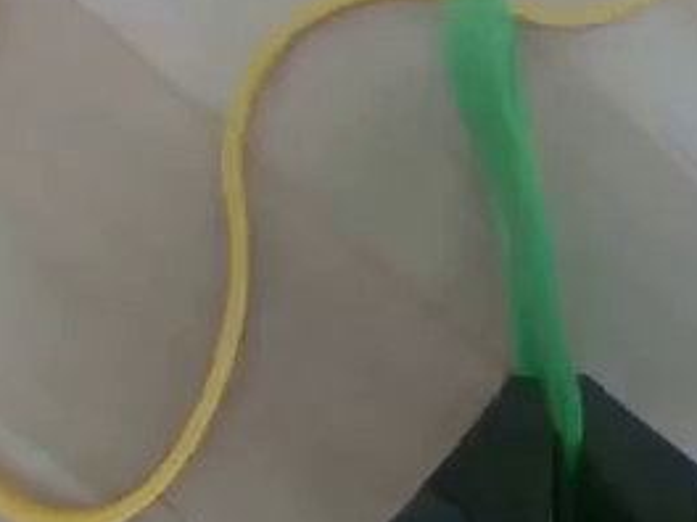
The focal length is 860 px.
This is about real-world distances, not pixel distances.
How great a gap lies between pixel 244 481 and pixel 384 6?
0.192ft

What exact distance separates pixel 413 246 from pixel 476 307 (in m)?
0.010

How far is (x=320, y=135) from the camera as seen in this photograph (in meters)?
0.098

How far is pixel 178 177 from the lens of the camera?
101mm

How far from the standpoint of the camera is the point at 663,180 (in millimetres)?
94

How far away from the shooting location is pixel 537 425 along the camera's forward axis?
8.6 cm

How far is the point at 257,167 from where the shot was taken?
0.100m

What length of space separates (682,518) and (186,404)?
61mm

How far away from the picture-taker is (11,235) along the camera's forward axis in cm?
10.4

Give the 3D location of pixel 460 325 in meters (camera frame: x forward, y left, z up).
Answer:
(0.100, -0.013, -0.008)

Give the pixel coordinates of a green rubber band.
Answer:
[500, 159]

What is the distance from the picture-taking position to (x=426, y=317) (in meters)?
0.100

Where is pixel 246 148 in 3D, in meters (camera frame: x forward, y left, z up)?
(0.099, 0.011, 0.013)

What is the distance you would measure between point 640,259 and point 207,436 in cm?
5.6

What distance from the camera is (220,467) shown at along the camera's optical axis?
106 millimetres
